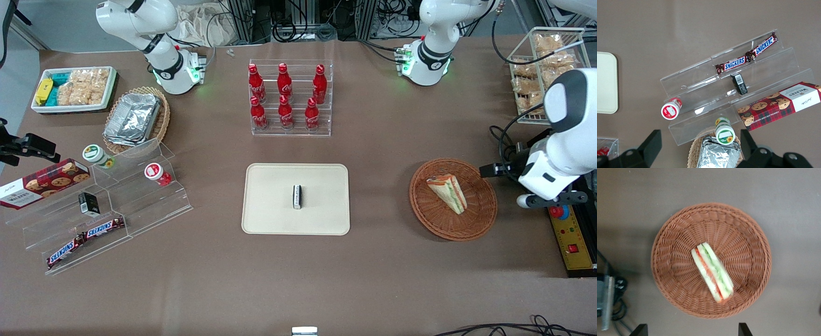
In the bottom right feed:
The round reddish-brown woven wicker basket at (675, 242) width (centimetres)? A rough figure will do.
29 centimetres wide.
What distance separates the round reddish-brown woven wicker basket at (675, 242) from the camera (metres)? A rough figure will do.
Approximately 0.41 metres.
